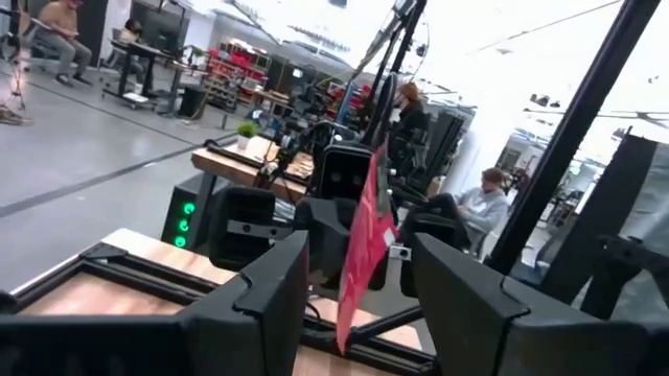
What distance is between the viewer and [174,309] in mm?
628

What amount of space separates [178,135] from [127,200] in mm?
2349

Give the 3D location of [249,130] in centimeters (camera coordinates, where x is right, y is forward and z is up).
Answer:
(-53.1, 205.2, 36.9)

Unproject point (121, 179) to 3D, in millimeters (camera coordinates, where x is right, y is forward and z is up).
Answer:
(-1941, 3031, 106)

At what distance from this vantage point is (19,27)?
3.533 meters

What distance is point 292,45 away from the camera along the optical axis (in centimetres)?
512.1

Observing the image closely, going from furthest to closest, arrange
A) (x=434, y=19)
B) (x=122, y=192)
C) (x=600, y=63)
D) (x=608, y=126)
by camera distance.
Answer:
(x=434, y=19), (x=608, y=126), (x=122, y=192), (x=600, y=63)

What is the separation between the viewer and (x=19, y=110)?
3.366 metres

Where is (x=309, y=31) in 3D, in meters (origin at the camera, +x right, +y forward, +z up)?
(-0.404, 5.054, 2.385)

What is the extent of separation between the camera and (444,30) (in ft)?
14.855

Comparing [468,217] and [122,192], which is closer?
[122,192]

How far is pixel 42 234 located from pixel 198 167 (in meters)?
1.232

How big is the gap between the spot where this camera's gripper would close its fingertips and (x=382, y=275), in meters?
0.147

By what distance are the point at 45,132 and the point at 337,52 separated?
3.685 meters

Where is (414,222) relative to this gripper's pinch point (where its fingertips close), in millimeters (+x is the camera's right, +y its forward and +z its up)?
(52, 163, -7)

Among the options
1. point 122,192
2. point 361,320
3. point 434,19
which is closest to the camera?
point 361,320

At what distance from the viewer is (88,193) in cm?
261.5

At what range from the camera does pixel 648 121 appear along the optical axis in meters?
3.611

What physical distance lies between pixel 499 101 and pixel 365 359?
15.435ft

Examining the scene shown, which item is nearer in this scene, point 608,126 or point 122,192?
point 122,192

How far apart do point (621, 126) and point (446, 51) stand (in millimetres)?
2261

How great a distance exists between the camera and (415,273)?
0.102m

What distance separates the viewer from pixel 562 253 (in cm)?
219.7

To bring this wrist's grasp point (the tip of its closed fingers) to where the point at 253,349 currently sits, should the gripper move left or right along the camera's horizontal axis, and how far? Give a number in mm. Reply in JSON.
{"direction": "left", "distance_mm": 23}

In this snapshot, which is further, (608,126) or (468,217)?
(608,126)

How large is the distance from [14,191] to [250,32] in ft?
12.611

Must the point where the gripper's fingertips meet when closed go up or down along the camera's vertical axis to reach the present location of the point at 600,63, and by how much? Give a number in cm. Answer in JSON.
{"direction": "up", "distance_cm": 22.4}
